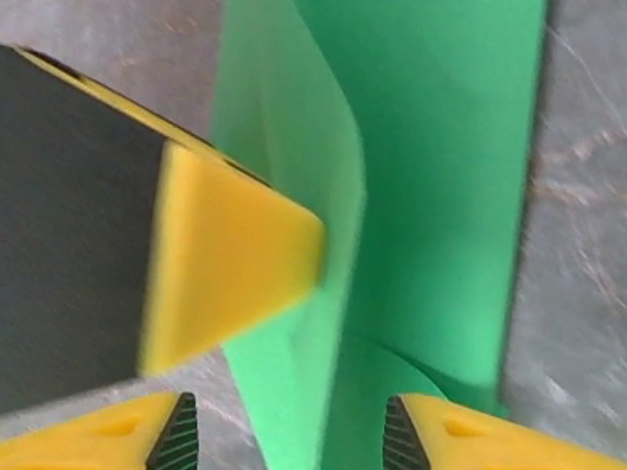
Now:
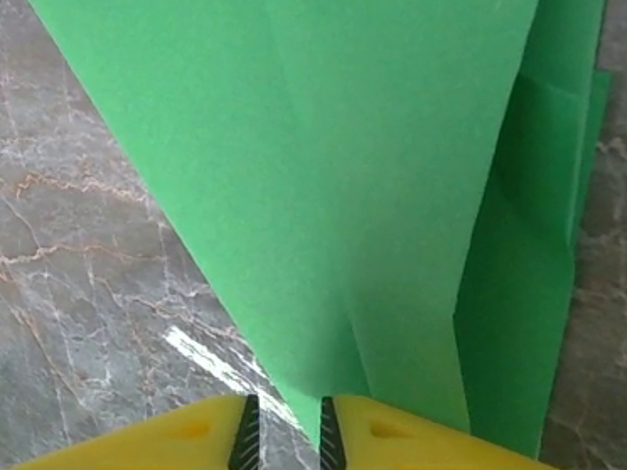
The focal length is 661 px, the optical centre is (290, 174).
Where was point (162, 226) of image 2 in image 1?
[250, 445]
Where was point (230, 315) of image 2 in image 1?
out of view
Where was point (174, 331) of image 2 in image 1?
out of view
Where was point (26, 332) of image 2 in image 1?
out of view
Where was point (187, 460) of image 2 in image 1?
on the gripper
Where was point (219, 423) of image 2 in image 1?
on the gripper
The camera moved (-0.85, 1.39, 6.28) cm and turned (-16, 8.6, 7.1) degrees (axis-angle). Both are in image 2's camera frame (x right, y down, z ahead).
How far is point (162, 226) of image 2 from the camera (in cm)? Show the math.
Match in image 1: (250, 445)
Lens distortion: small
With the camera's turn undone = (250, 445) rotated by (16, -8.6, -7.1) degrees = (176, 258)
Disparity in y = 258 - 226 = 32 px
Pixels from centre = 258 - 174 = 84 px
Depth = (focal length * move down - pixels from centre * move ahead) / disparity = (661 * 1.39 - 84 * 6.28) / 32 = (918.79 - 527.52) / 32 = 391.27 / 32 = 12.2 cm
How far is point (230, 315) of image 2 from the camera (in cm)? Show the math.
Match in image 1: out of view, so can't triangulate
Depth by eye: about 11.0 cm
